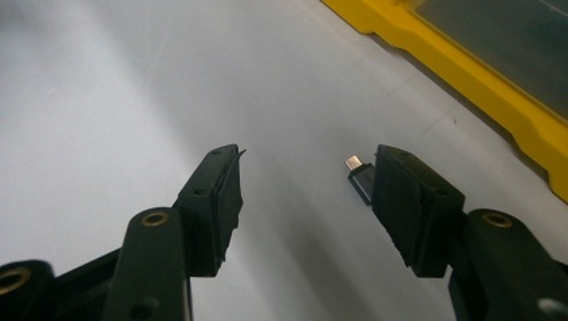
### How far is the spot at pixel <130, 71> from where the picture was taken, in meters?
0.190 m

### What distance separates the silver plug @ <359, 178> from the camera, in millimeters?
150 mm

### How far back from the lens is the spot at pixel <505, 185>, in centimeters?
15.3 cm

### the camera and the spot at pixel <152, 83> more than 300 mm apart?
no

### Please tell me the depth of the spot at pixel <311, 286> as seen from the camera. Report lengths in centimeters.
13.6 cm

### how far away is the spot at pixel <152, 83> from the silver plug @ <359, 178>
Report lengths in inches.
5.5 in

